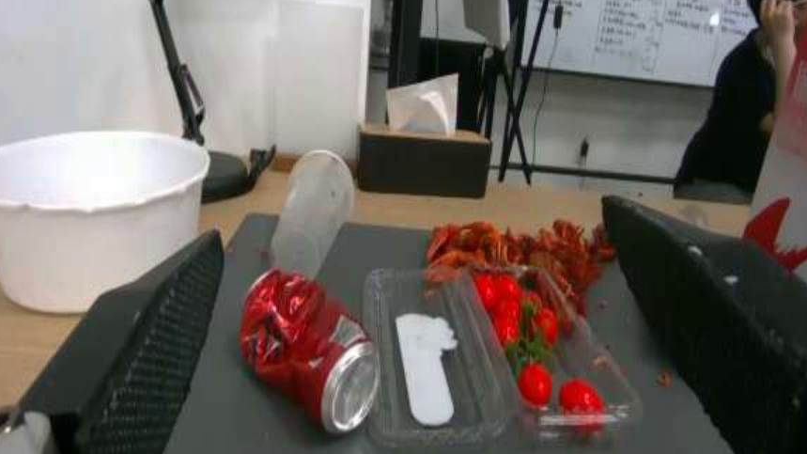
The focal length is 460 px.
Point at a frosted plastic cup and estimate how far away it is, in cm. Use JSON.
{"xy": [317, 211], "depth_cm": 53.5}
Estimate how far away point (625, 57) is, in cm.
260.3
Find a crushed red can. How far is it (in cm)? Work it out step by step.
Location: (304, 345)
Opposite edges: (246, 297), (374, 397)
Apparent span = sqrt((374 - 246)**2 + (397 - 297)**2) = 162 px
True span ~ 13.5 cm
Depth = focal length * true span / apparent span = 460 * 13.5 / 162 = 38.3 cm
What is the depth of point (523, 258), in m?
0.55
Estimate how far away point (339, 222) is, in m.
0.58
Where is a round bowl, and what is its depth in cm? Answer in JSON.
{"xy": [82, 211], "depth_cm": 40.1}
